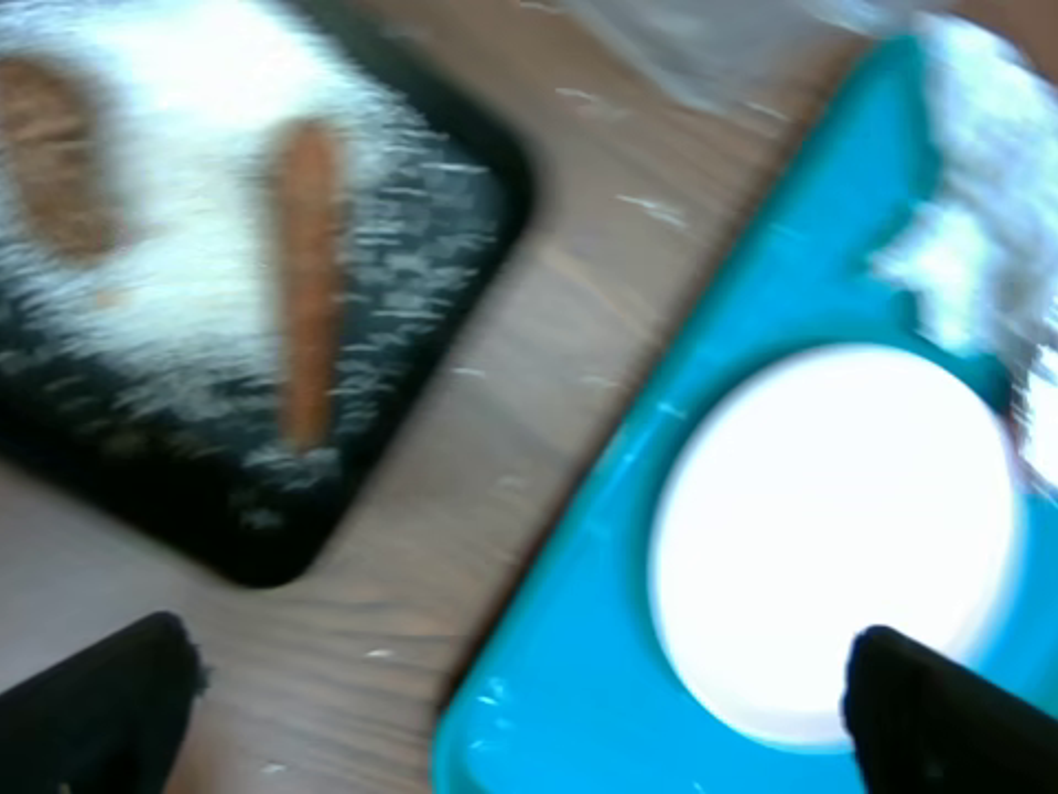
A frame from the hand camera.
Input: How wide does the hand have to open to take the brown food chunk near [42, 106]?
A) 50 millimeters
B) 16 millimeters
C) 9 millimeters
D) 28 millimeters
Output: D
Input: how long the brown food chunk near [42, 106] is?
A) 207 millimeters
B) 97 millimeters
C) 66 millimeters
D) 141 millimeters
Output: C
Input: Please tell me the depth of the teal tray near [576, 717] as seen from the camera.
A) 208 millimeters
B) 328 millimeters
Output: B
